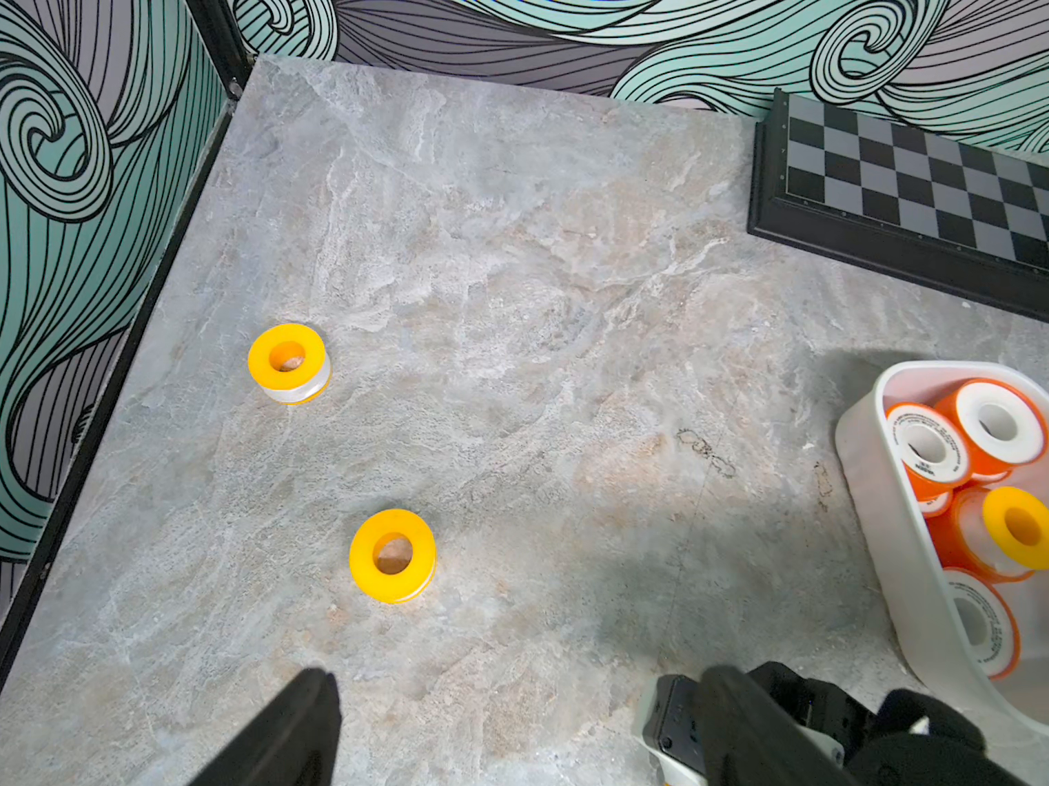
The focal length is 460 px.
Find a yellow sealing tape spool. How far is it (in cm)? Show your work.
Location: (396, 523)
Opposite edges: (350, 547), (435, 564)
Apparent size = sqrt((435 - 350)**2 + (564 - 547)**2) = 87 px
Actual size ~ 6.1 cm
Depth = focal length * actual size / apparent size = 460 * 6.1 / 87 = 32.3 cm
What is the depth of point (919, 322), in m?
0.471
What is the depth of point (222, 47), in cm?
51.5
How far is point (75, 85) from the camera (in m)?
0.365
